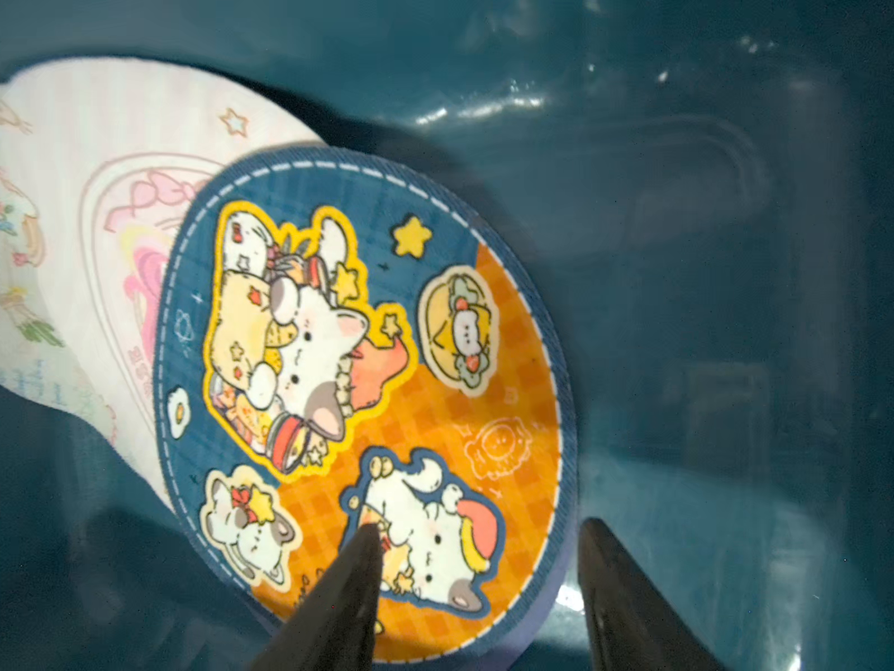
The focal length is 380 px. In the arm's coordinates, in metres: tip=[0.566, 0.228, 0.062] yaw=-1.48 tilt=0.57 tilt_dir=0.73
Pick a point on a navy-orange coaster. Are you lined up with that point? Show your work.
Navy-orange coaster: pixel (365, 361)
Spot straight below the gripper: (502, 510)
Offset right in the image ~ -0.047 m
Offset up in the image ~ 0.040 m
Image right, in the arm's axes = (cos(yaw), sin(yaw)) = (cos(-1.48), sin(-1.48)) = (0.091, -0.996)
Image up, in the arm's axes = (-sin(yaw), cos(yaw)) = (0.996, 0.091)
Move = offset right * image right + offset up * image up = -0.047 * (0.091, -0.996) + 0.040 * (0.996, 0.091) = (0.036, 0.050) m
New position = tip + move = (0.566, 0.228) + (0.036, 0.050) = (0.602, 0.278) m
Length of the move = sqrt(0.036**2 + 0.050**2) = 0.062 m
Lined up (within 0.02 m)? 0.062 >= 0.02, so no
